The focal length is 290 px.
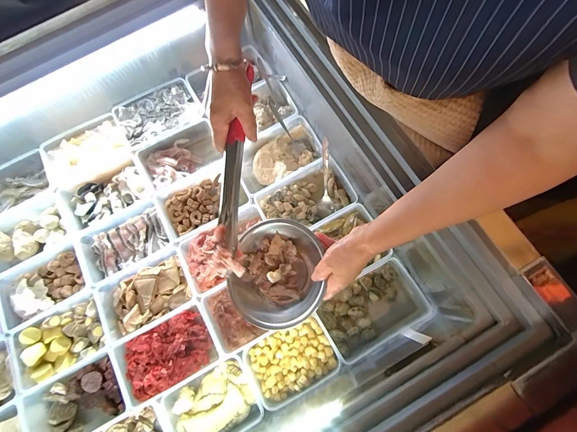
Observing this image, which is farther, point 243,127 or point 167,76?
point 167,76

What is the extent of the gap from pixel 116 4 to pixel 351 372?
78.5 cm

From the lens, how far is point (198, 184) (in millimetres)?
680

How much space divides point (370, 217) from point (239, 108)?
340mm

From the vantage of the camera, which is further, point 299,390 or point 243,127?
point 299,390

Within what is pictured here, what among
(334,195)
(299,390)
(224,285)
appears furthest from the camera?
(334,195)

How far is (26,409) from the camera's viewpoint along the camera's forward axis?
56.7cm

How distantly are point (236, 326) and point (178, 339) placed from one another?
0.120 m

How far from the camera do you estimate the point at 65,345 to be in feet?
1.979

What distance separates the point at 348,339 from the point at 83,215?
63.6cm

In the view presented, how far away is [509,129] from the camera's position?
272 mm

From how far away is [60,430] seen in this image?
22.12 inches

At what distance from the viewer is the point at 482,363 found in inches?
14.28

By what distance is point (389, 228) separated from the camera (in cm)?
35.2

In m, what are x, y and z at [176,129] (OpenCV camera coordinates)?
(-0.261, -0.202, 0.676)

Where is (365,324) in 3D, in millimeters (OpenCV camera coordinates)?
(150, 210, 580)

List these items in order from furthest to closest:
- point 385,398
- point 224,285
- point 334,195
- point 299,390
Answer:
1. point 334,195
2. point 224,285
3. point 299,390
4. point 385,398

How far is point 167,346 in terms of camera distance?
1.910ft

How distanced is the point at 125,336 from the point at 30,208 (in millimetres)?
382

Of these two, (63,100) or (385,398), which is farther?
(63,100)

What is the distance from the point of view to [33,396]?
0.579m

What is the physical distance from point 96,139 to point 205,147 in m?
0.257

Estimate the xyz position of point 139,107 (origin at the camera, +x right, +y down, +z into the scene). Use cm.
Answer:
(-35.7, -26.1, 69.4)
